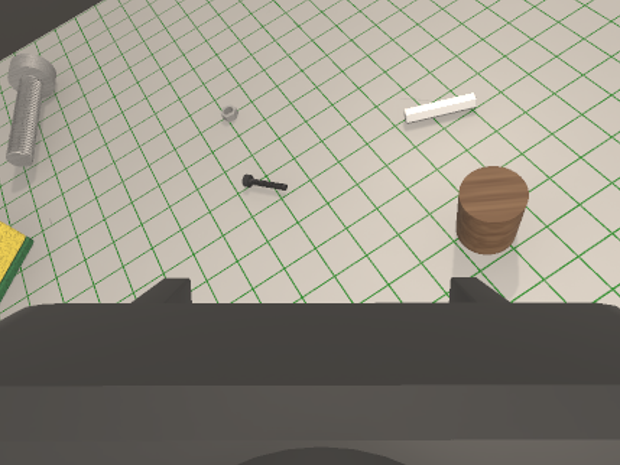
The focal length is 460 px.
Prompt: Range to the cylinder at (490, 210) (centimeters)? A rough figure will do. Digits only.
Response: 20

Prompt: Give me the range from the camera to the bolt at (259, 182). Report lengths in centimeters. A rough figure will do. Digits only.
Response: 27

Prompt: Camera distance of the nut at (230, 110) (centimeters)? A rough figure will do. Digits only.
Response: 31

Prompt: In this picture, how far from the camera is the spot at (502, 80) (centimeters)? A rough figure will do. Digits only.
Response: 27

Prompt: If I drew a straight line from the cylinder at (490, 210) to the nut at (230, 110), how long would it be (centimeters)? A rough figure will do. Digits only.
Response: 19

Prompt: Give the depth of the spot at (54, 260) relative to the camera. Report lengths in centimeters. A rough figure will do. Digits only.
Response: 29

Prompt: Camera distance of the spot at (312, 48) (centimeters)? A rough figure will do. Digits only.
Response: 32

